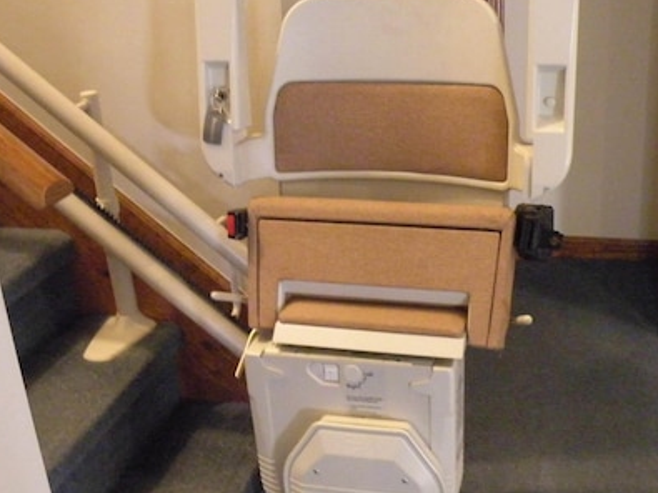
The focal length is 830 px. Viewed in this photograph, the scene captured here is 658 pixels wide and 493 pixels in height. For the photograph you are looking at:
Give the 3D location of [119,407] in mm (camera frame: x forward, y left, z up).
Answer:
(1543, 383, -295)

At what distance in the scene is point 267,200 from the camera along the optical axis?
1.28 metres

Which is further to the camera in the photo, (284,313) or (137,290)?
(137,290)

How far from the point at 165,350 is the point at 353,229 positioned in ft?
2.15

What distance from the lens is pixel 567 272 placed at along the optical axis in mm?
2812

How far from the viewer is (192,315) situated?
1.66 meters

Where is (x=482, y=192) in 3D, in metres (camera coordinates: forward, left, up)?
(1.30, -0.24, 0.09)

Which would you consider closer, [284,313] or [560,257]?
[284,313]

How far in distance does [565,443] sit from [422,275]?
0.92 meters

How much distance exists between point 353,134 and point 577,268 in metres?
1.73

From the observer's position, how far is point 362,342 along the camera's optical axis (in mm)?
1243

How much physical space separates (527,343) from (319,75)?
4.34ft

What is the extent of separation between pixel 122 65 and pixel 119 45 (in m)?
0.04

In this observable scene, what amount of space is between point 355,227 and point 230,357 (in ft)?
2.09

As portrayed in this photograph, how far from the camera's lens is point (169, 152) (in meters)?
1.74

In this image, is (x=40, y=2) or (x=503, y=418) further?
(x=503, y=418)

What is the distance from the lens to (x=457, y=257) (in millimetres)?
1204

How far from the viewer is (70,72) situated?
5.71 feet

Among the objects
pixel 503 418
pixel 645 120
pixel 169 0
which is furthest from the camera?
pixel 645 120

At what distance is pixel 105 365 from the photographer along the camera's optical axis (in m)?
1.63

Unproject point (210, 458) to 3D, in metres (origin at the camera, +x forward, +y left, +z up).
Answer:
(1.64, 0.23, -0.42)

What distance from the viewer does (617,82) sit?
8.64ft

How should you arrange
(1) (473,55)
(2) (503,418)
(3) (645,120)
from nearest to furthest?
(1) (473,55)
(2) (503,418)
(3) (645,120)
